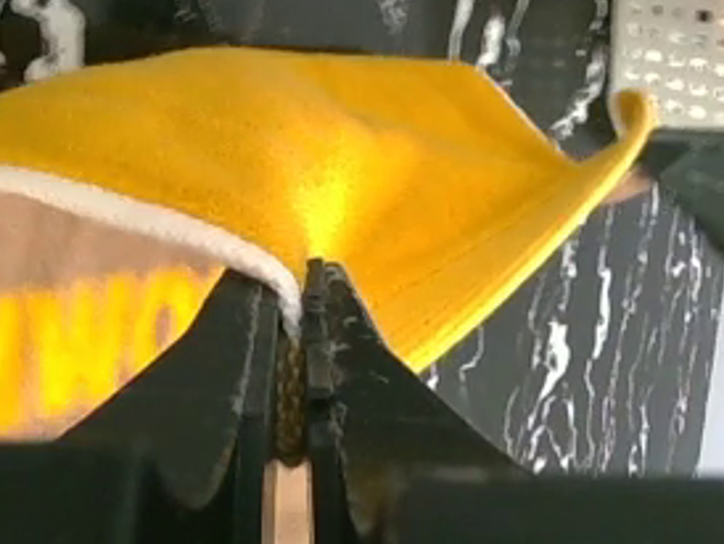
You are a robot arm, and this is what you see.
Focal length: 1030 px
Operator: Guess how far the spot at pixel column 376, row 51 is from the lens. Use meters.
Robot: 0.371 meters
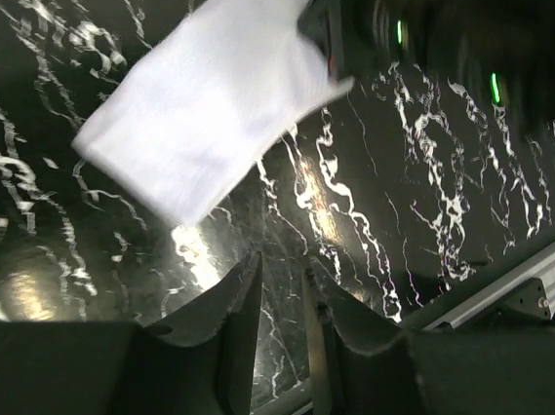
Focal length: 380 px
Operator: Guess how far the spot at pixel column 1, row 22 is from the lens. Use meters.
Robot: 0.308 meters
